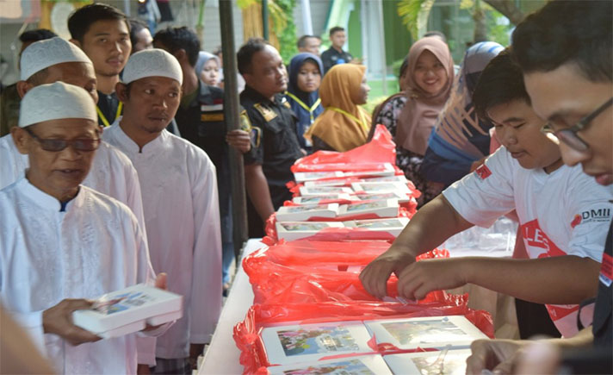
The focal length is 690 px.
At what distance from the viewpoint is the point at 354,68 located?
507 centimetres

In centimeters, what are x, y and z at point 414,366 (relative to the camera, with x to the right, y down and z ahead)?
(21, 35, 134)

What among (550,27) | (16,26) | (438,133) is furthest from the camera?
(16,26)

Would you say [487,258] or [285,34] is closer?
[487,258]

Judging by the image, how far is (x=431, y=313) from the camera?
169 cm

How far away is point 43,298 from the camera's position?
75.7 inches

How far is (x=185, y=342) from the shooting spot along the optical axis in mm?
3295

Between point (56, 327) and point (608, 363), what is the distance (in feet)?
4.34

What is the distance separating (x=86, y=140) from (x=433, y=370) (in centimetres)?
116

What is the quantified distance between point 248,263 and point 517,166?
0.84 meters

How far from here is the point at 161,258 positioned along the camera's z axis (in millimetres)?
3250

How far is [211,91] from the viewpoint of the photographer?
4598 mm

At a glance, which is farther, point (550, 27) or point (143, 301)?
point (143, 301)

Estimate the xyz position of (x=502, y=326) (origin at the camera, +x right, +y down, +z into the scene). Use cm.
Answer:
(74, 52, 261)

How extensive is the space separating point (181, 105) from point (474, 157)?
2.04 metres

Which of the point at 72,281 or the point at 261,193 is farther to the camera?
the point at 261,193

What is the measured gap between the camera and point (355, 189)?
10.5 feet

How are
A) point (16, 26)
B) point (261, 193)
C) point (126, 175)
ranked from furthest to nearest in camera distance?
point (16, 26), point (261, 193), point (126, 175)

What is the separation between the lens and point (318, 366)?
1368 millimetres

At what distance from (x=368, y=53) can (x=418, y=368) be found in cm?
1460

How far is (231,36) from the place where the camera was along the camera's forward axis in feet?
11.8

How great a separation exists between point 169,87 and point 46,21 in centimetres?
947

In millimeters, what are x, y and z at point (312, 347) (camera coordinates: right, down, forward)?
(14, 337, 1462)
